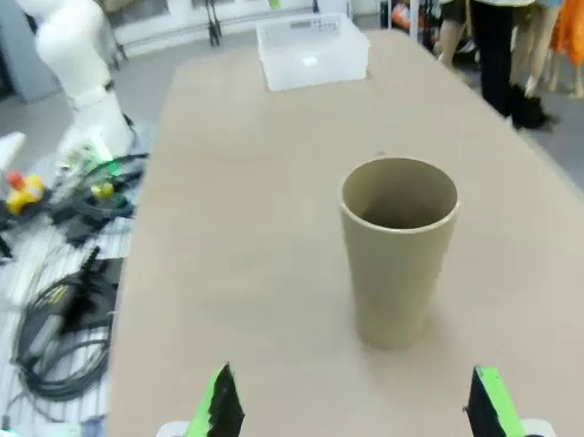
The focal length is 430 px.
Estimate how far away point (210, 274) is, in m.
0.458
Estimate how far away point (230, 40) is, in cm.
346.3
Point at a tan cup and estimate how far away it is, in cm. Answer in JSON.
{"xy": [400, 202], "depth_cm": 34.6}
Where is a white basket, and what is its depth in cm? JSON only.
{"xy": [306, 58], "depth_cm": 72.8}
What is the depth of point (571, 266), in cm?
45.1
